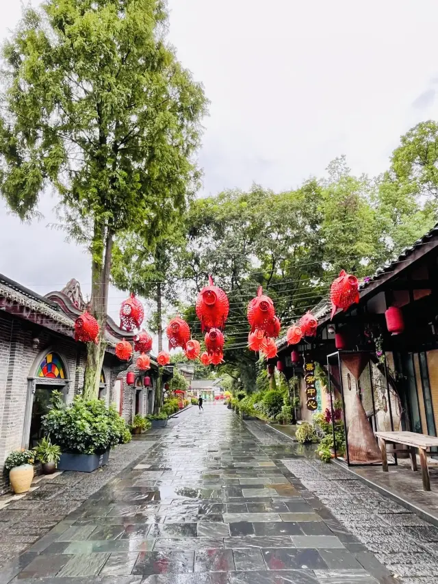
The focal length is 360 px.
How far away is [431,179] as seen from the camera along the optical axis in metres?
21.0

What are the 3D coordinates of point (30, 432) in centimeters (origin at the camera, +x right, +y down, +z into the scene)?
(-419, 312, 799)

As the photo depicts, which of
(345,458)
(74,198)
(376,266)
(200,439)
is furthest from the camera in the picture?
(376,266)

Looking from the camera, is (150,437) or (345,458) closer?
(345,458)

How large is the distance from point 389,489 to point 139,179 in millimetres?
8878

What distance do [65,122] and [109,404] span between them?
9.44m

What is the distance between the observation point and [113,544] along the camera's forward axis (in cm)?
420

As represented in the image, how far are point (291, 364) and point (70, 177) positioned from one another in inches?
449

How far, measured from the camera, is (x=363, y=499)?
19.1 feet

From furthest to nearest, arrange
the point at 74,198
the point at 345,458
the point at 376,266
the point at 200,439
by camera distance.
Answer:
the point at 376,266 → the point at 200,439 → the point at 74,198 → the point at 345,458

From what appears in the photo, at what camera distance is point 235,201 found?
72.6ft

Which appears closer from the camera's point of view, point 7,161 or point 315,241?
point 7,161

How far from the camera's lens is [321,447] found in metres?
9.06

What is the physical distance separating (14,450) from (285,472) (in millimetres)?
5528

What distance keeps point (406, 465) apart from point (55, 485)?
7.34m

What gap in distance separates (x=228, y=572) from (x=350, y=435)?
16.7 feet

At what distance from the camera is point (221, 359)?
948 centimetres

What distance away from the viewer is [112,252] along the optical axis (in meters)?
11.4

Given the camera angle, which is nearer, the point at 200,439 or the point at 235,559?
the point at 235,559

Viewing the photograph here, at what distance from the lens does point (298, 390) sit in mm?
17766

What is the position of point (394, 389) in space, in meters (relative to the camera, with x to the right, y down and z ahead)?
(4.33, 2.39, 8.85)

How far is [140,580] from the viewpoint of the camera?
3381 millimetres

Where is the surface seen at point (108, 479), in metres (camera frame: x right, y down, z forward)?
(-2.29, 3.89, 7.46)
